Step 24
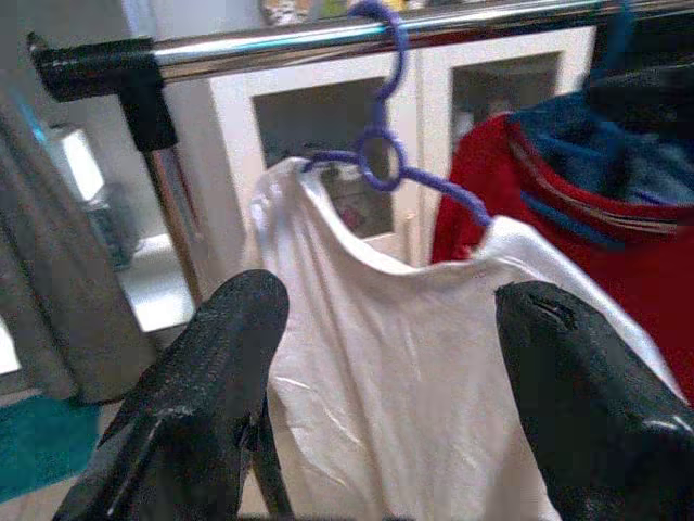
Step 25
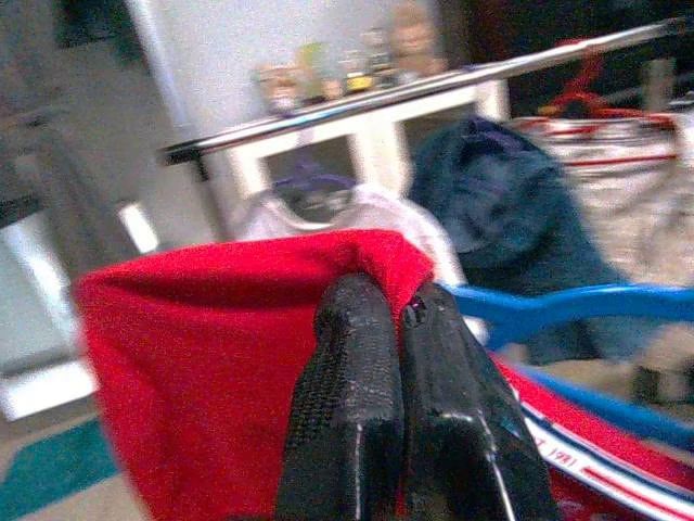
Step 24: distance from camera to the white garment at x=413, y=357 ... 31.0 cm
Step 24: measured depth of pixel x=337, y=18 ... 23.0 cm
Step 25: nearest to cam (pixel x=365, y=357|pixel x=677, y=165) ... pixel x=365, y=357
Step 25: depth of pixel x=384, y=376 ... 6.4 cm
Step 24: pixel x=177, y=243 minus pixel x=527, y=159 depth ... -6.9 cm
